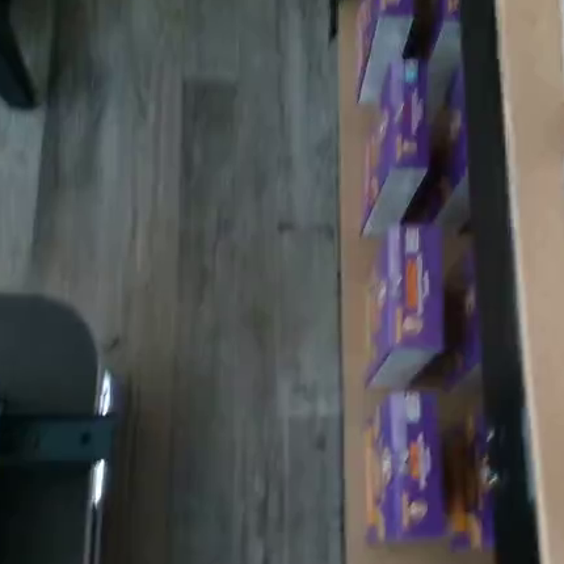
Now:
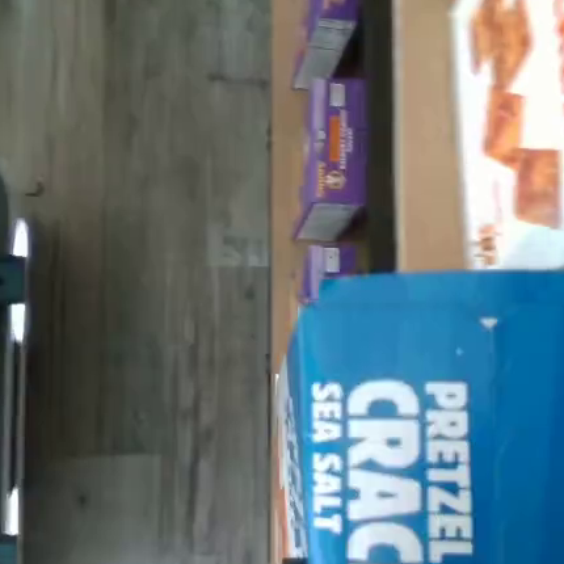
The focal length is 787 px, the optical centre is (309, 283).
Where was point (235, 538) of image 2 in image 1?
out of view
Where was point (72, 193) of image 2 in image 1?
[146, 344]
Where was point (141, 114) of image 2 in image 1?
[213, 266]
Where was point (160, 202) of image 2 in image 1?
[232, 351]
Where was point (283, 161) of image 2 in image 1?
[354, 308]
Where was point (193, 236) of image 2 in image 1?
[264, 385]
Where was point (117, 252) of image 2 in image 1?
[188, 402]
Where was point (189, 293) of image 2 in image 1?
[260, 443]
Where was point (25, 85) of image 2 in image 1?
[104, 242]
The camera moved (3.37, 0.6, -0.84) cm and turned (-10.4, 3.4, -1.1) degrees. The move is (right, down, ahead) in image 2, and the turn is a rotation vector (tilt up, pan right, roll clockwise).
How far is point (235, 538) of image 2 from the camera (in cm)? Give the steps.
Same point in image 1: out of view, so can't triangulate
Depth ≈ 100.9 cm
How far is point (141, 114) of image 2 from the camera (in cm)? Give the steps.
Same point in image 1: (213, 266)
Lens distortion: small
Without the rotation = (213, 266) rotated by (10.4, -3.4, 1.1) degrees = (164, 118)
Disparity in x = 164 - 141 = 23 px
Pixels from centre = 164 - 309 = -145 px
Depth = (focal length · move right - pixels from centre · move ahead) / disparity = (787 · 3.37 - (-145) · (-0.84)) / 23 = (2652.19 - 121.8) / 23 = 2530.39 / 23 = 110.0 cm
